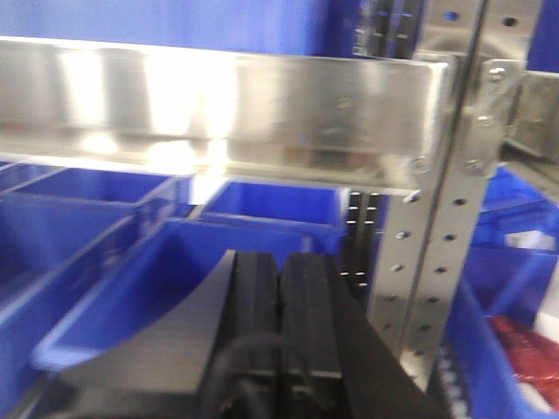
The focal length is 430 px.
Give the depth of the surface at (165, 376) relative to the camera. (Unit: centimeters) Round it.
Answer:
6
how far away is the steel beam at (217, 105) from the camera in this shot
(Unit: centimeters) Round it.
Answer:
33
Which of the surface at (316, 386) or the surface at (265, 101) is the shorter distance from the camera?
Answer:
surface at (316, 386)
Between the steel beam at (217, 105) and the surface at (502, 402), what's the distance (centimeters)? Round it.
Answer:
60
